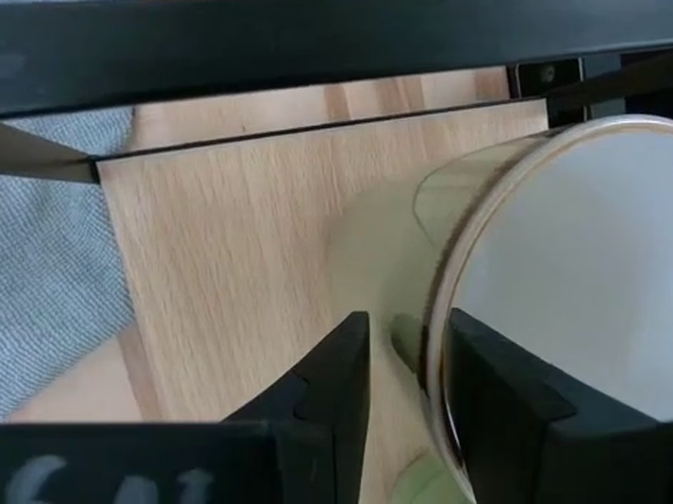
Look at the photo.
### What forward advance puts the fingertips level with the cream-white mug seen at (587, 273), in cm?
~2.8 cm.

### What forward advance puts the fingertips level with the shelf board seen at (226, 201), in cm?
~8.5 cm.

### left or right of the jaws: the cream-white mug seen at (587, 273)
Right.

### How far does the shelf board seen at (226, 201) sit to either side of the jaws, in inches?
2.5 in to the left.

